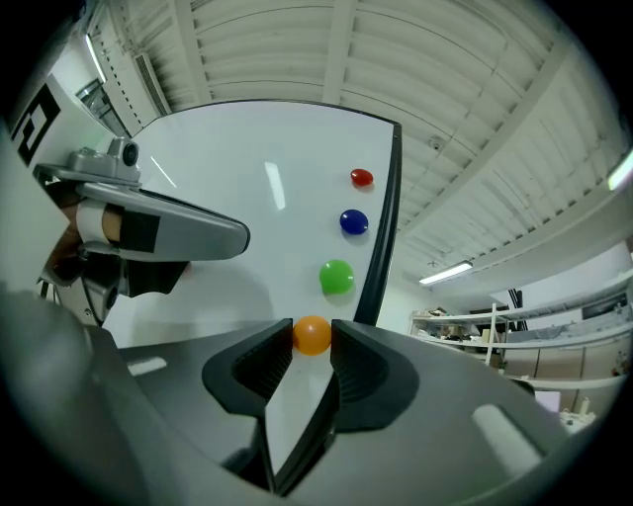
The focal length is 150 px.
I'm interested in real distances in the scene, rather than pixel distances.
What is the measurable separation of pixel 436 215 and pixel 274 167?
2.121m

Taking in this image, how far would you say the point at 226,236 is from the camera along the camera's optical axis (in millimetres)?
94

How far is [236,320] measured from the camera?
110mm

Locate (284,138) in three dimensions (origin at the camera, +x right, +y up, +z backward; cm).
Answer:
(-5.2, 18.9, -22.0)

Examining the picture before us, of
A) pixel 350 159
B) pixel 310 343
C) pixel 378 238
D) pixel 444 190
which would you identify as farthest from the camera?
pixel 444 190

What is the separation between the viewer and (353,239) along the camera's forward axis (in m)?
0.144

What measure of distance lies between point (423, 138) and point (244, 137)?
1.640 m

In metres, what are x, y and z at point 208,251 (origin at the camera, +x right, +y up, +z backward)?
(-0.070, -0.001, -0.086)

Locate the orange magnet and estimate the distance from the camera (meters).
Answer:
(312, 334), 0.099 meters

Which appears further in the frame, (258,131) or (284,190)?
(258,131)

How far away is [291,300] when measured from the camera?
12.2 centimetres

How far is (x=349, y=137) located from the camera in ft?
0.746

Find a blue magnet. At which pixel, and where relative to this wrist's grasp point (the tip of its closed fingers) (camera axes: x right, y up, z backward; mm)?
(354, 221), offset (45, 80, -34)

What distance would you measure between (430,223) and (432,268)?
1308mm

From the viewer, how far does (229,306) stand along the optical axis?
114 millimetres

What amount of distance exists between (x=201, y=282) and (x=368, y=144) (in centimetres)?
30.6

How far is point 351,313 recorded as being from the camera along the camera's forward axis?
11.5 centimetres

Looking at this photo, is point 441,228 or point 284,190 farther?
point 441,228

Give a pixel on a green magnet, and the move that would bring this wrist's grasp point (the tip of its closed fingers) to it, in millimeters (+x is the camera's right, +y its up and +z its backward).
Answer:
(337, 278), offset (25, 30, -10)

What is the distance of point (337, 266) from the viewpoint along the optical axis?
0.393ft

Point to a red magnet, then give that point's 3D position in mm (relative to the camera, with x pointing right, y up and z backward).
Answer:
(362, 177), at (58, 88, -169)
